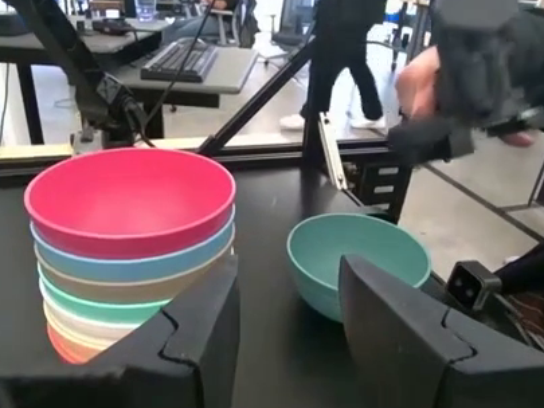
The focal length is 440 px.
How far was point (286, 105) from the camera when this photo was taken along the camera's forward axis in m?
3.47

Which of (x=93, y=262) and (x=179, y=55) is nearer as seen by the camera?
(x=93, y=262)

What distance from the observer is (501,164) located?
127.56 inches

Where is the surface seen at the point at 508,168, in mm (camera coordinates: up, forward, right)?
(257, 3192, 1699)

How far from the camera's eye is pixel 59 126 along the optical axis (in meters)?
2.79

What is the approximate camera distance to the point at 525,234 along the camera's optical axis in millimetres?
2404

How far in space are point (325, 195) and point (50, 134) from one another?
2.47 m

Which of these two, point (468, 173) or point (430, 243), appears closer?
point (430, 243)

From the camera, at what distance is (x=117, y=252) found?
26.0 cm

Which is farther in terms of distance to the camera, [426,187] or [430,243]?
[426,187]

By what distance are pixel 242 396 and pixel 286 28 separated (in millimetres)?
4859

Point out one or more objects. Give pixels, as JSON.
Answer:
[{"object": "person", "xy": [348, 23]}]

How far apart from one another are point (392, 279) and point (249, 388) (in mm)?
336

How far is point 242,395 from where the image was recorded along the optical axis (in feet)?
1.25

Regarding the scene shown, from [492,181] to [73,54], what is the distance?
9.713 feet

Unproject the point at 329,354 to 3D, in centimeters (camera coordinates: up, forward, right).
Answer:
(-14.8, 42.9, 5.6)

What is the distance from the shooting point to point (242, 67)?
4.243 ft

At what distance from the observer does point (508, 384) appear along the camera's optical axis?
1.89 inches
